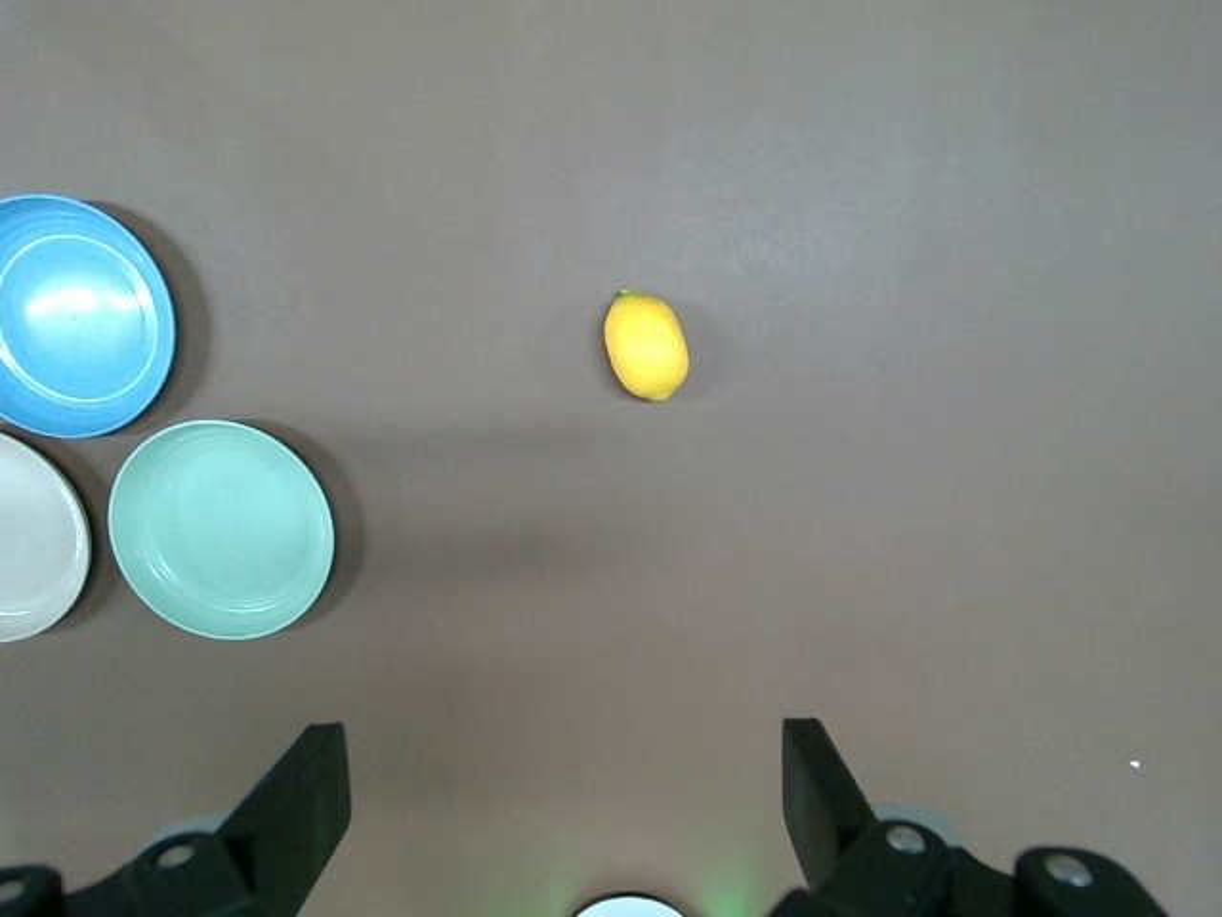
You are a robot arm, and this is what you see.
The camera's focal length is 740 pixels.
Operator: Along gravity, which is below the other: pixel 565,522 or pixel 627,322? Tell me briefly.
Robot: Pixel 565,522 is lower.
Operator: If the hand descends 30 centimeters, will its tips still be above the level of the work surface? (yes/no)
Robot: yes
